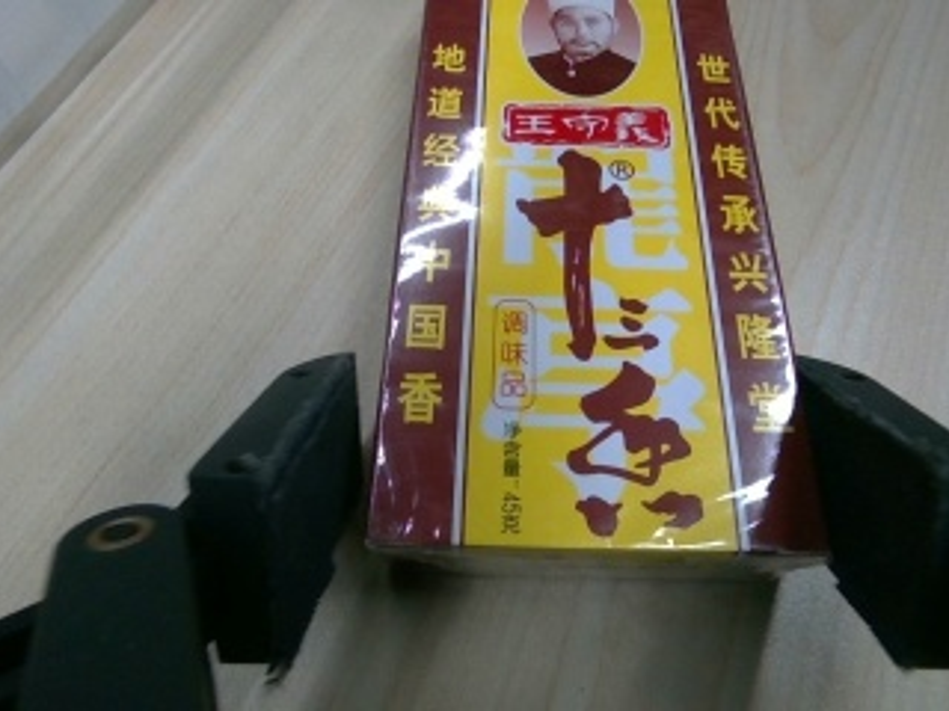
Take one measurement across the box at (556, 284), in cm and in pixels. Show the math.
Real span ≈ 5.0 cm
Edge pixels: (395, 284), (778, 284)
Span in pixels = 778 - 395 = 383 px
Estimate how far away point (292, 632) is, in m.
0.07
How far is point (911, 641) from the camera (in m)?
0.07
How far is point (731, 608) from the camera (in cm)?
10.2
